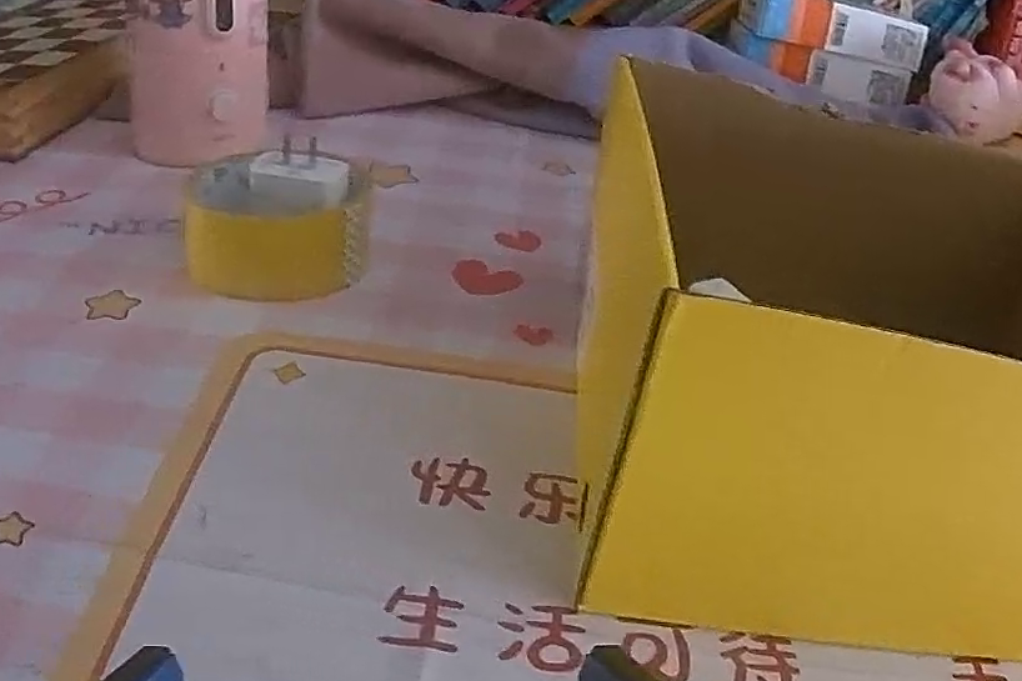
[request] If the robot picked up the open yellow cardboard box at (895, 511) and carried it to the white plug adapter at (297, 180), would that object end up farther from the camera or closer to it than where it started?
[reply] Farther
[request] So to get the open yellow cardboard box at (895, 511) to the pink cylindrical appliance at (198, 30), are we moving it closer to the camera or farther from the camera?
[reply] Farther
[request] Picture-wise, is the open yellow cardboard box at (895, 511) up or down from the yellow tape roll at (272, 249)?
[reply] Down
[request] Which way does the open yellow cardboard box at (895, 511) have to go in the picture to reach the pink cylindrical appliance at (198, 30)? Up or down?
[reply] Up
